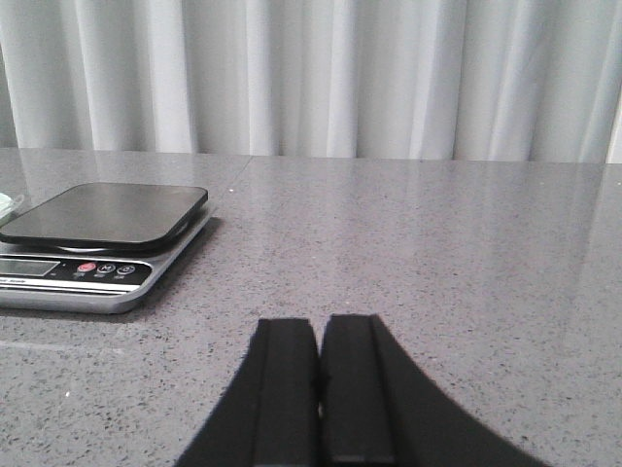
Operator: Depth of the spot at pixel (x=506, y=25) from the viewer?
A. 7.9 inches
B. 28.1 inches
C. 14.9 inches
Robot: B
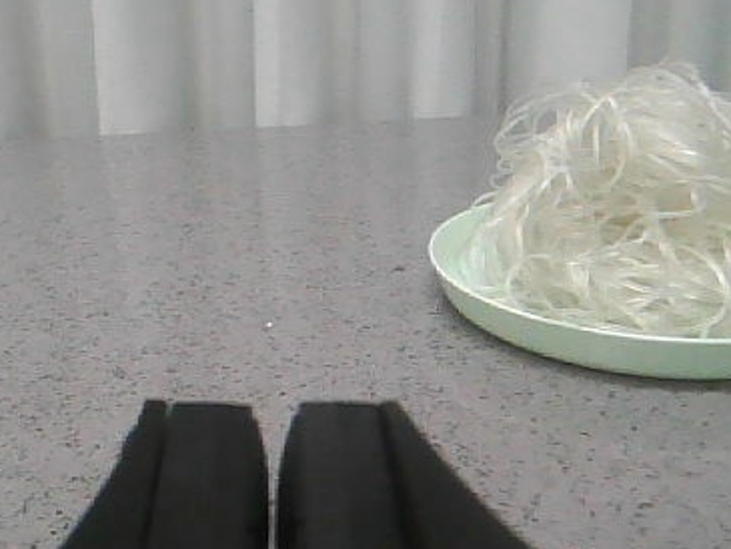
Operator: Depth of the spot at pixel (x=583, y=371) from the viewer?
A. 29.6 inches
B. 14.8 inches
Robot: B
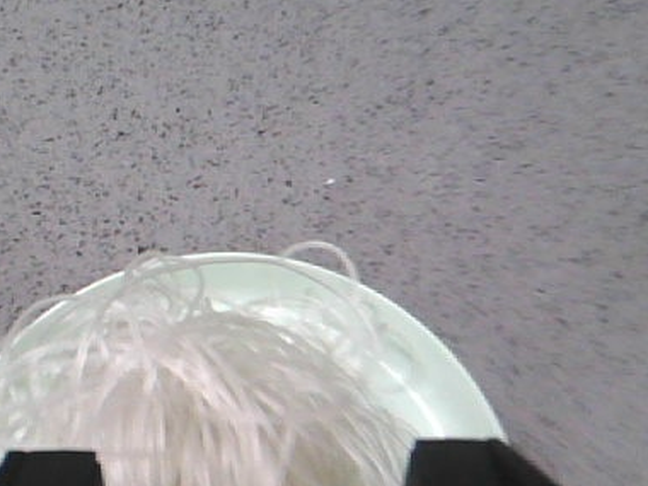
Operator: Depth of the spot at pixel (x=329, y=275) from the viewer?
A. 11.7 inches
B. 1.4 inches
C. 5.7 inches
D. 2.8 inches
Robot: A
